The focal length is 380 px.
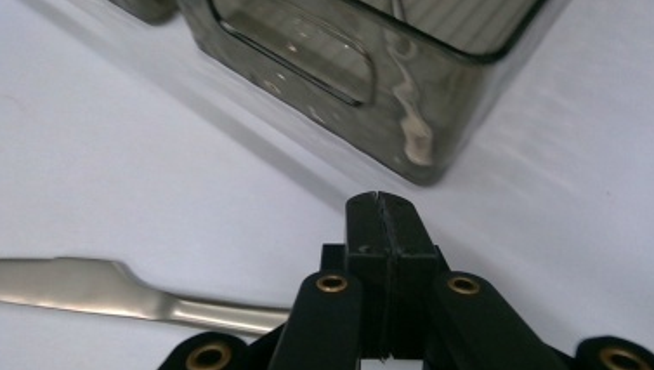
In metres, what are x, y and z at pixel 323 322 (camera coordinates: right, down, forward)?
(-0.001, 0.022, 0.061)

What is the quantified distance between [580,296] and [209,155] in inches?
6.56

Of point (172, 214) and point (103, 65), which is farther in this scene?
point (103, 65)

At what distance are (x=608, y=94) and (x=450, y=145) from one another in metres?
0.111

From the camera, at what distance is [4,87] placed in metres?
0.202

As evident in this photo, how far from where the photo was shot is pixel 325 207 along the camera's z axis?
0.163m

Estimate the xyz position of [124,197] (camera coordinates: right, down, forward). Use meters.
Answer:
(-0.090, 0.005, 0.170)

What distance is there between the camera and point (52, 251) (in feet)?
0.525

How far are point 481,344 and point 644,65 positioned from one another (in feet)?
0.704

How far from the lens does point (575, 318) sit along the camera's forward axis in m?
0.137

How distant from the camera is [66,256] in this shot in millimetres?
159

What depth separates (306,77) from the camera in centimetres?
15.7

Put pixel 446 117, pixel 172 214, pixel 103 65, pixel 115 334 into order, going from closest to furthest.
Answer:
pixel 446 117, pixel 115 334, pixel 172 214, pixel 103 65

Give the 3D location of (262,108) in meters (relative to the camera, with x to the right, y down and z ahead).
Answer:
(-0.031, -0.038, 0.188)

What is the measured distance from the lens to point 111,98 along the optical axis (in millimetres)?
196

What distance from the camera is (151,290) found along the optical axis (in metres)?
0.148

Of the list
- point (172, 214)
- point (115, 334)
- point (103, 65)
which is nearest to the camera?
point (115, 334)

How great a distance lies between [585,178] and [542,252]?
0.144ft

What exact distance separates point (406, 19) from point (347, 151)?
0.304 ft

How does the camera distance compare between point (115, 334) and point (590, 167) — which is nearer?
point (115, 334)

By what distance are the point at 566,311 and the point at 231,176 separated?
0.147m

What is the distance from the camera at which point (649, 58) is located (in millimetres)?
193

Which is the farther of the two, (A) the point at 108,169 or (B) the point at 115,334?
(A) the point at 108,169
